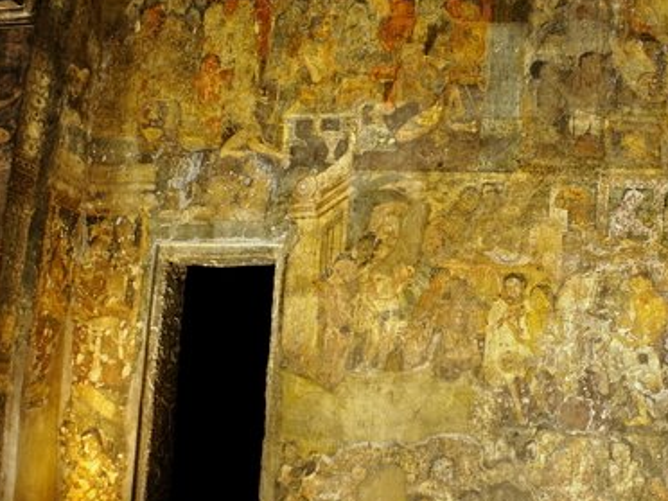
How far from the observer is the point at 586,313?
622 cm

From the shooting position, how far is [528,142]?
6505 mm

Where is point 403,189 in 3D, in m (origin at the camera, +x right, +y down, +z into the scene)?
(0.44, -0.39, 6.71)

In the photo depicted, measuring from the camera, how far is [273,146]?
7.07 metres

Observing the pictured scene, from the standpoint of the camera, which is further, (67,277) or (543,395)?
(67,277)

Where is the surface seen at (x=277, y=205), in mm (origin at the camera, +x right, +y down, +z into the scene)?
(-365, -294, 6998)

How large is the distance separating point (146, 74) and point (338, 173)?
5.29 feet

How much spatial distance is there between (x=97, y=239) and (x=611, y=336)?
3.49 meters

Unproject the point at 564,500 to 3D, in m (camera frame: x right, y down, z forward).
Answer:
(1.32, 1.43, 6.06)

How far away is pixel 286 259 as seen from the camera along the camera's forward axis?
694cm

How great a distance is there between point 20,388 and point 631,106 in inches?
165

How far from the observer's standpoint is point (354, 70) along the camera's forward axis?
6.98 metres

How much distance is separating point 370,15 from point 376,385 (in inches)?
95.2

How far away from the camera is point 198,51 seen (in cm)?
736

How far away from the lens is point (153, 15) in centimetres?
752

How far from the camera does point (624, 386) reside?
6076 mm

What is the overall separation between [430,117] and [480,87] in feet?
1.22

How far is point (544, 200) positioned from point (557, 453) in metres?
1.51

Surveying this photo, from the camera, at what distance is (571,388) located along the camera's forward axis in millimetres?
6170

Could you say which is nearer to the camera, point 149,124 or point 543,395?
point 543,395
